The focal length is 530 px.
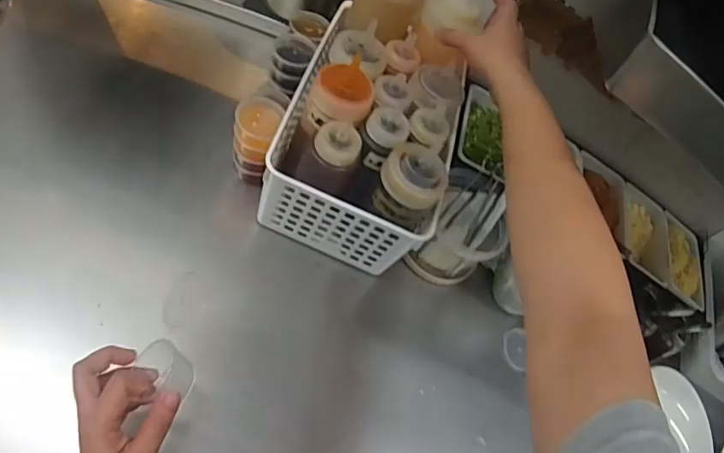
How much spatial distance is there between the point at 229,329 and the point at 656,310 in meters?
0.570

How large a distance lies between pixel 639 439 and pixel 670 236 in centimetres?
58.2

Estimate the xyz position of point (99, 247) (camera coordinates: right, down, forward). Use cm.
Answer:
(-25.9, 1.7, 47.6)

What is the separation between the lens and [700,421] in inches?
24.19

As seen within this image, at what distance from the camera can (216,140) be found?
59.0cm

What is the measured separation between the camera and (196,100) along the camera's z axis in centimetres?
61.5

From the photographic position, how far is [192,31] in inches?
26.67

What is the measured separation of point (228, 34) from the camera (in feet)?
2.356

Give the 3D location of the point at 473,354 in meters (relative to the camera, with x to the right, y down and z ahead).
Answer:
(0.135, 0.144, 0.596)

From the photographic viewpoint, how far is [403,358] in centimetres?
56.2

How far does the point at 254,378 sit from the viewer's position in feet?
1.572

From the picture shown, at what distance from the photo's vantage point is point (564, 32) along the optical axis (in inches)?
21.97

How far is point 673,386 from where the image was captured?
0.606 m

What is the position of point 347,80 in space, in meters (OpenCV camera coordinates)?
(-0.009, -0.135, 0.476)

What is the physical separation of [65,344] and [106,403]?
138 mm
